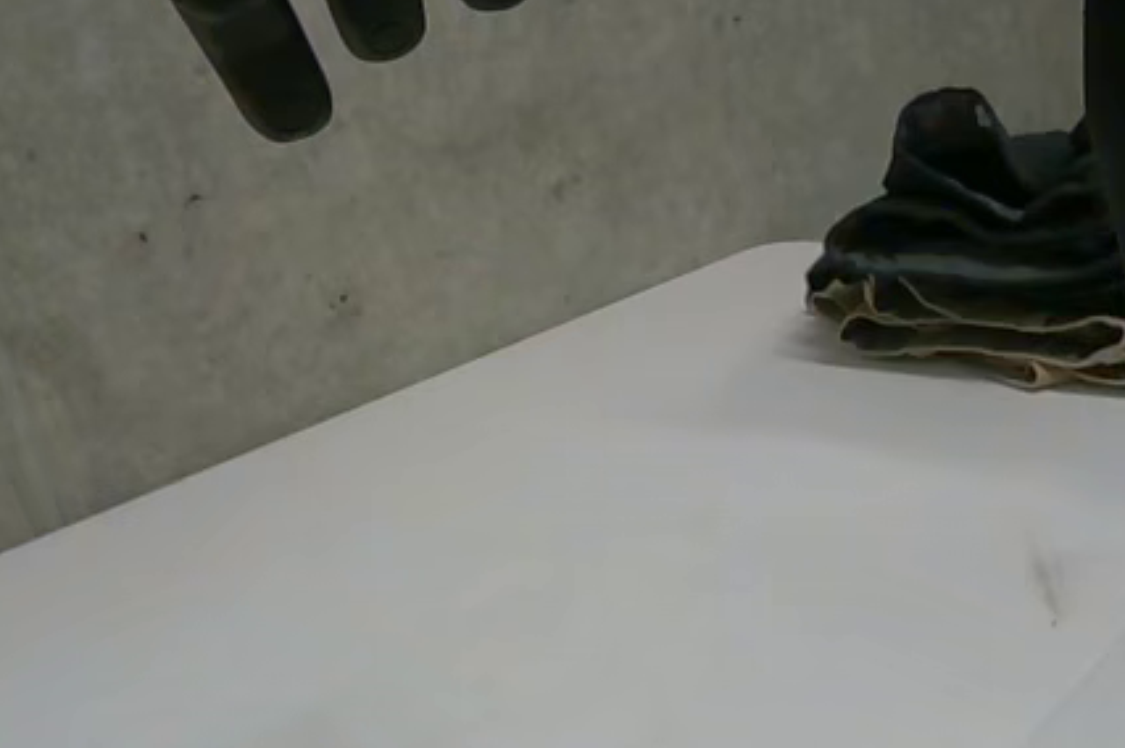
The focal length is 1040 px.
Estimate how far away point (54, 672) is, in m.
0.46
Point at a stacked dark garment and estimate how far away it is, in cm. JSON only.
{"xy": [978, 201], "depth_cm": 58.5}
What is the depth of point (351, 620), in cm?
45.5
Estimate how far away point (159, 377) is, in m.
0.64
